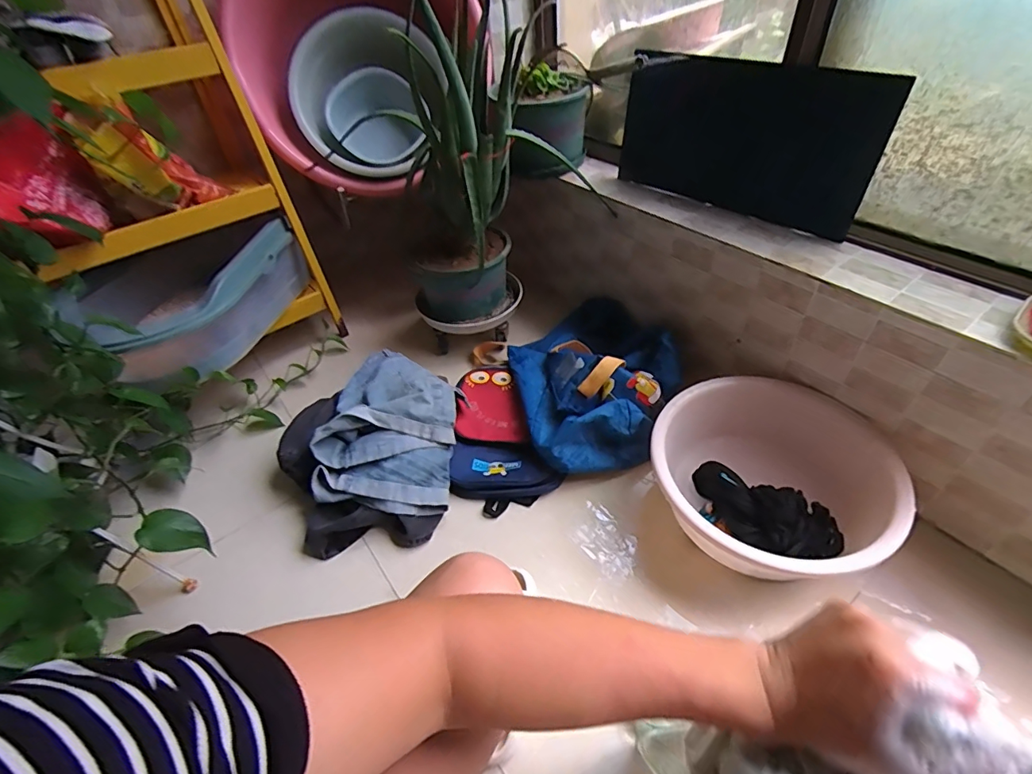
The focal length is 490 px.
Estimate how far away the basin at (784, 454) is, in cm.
84.6
